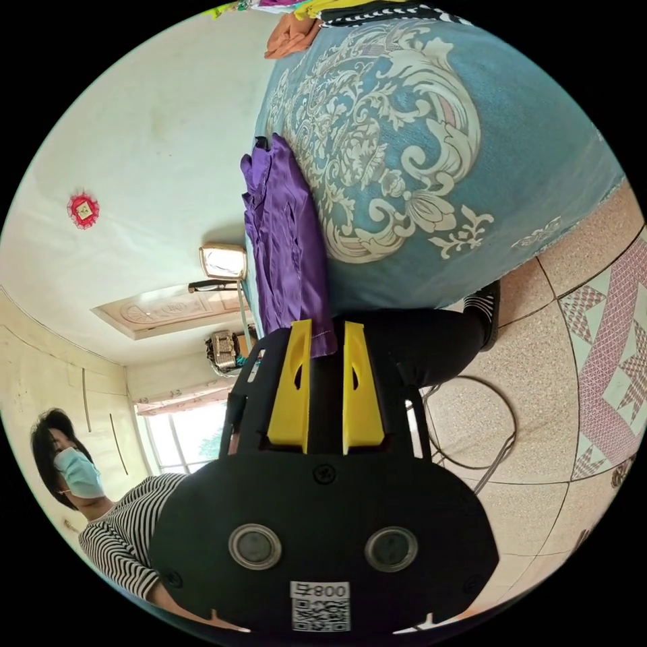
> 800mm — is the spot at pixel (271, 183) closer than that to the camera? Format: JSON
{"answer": true}
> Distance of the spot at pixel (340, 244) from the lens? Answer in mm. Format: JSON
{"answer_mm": 194}
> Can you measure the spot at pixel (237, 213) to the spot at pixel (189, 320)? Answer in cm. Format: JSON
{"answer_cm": 206}
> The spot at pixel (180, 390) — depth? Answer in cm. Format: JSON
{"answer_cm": 292}
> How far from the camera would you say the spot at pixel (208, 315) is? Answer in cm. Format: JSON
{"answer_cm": 247}
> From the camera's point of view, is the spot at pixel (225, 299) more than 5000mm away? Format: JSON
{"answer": false}
